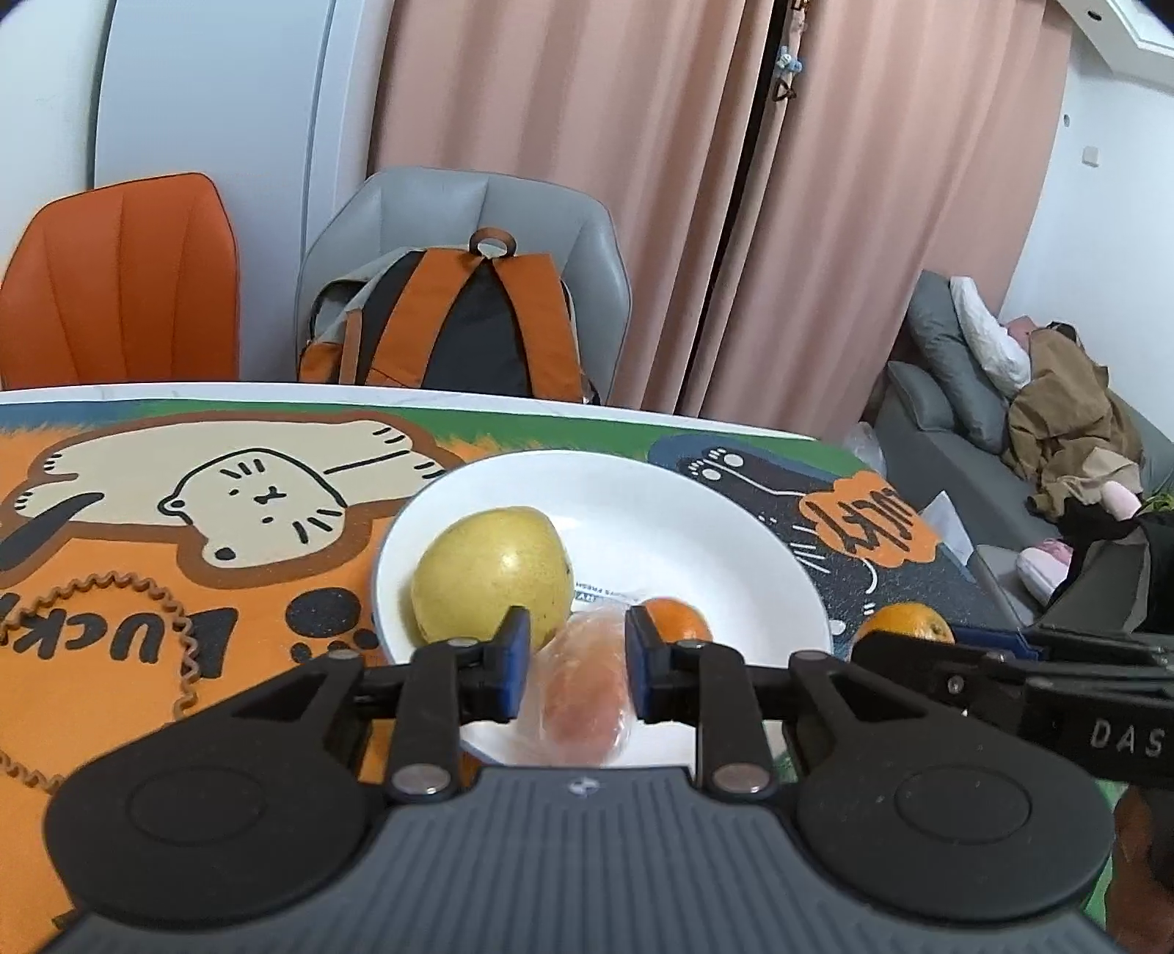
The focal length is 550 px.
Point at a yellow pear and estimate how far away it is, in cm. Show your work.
Location: (495, 561)
Edges: (416, 569), (573, 582)
Size in pixels = √((573 − 416)² + (582 − 569)²) = 158 px
Real size ≈ 6.2 cm
Distance = focal length × real size ÷ size in pixels = 550 × 6.2 ÷ 158 = 21.6 cm
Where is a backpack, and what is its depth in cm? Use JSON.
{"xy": [438, 319], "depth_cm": 62.4}
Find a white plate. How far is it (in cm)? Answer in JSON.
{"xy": [642, 531], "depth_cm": 30.3}
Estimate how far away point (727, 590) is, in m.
0.28
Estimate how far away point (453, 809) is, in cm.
5.4
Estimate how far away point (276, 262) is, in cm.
81.3
